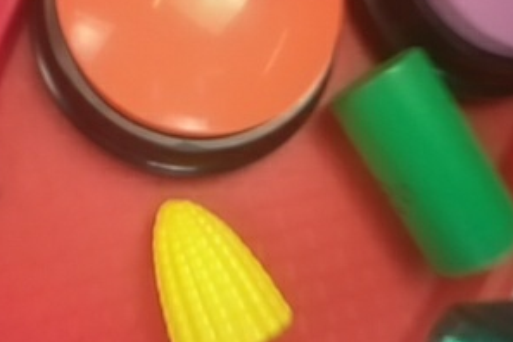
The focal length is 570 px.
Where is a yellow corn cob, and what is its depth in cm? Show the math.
Position in the image: (221, 303)
Edges: (159, 295), (262, 266)
Apparent size = √((262 - 159)² + (295 - 266)²) = 107 px
True size ≈ 2.8 cm
Distance from the camera = focal length × true size / apparent size = 570 × 2.8 / 107 = 14.9 cm
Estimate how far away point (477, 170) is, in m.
0.156
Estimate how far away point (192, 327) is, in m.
0.143
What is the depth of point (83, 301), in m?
0.163
